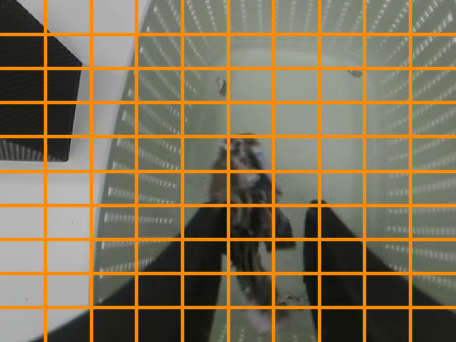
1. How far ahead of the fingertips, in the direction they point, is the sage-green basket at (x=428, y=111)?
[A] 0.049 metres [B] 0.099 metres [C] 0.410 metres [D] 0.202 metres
[B] 0.099 metres
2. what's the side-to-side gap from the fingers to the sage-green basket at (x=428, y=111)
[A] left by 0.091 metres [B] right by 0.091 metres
[B] right by 0.091 metres
